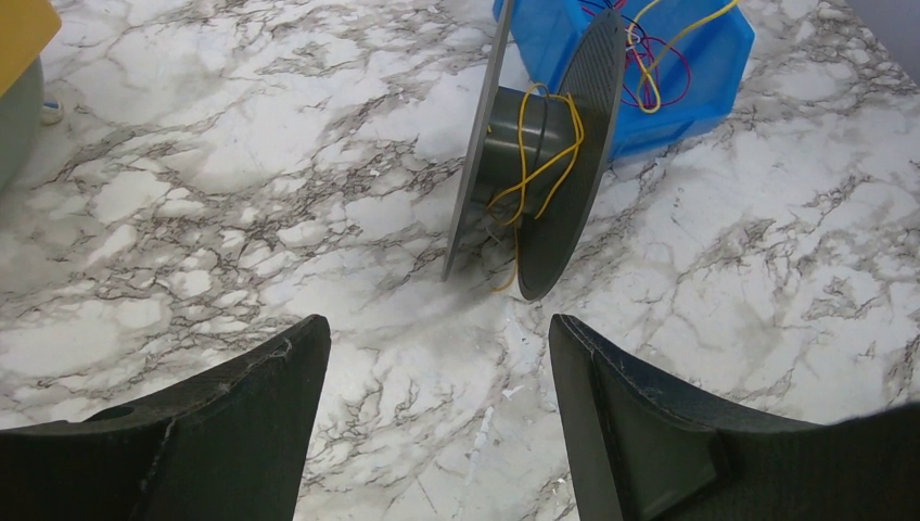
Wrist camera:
Quick one: depth of the dark grey perforated spool at pixel (592, 81), in cm? Leave out the unit.
Answer: 28.2
In gripper-forward terms, how far away is the blue bin at pixel (550, 22) from the tips, in cm? Leave out the unit.
Answer: 34.3
Is the gripper more to the left than the dark grey perforated spool at pixel (592, 81) is? Yes or no?
Answer: yes
Side offset from my fingertips to the blue bin at pixel (550, 22), in cm?
Answer: right: 8.5
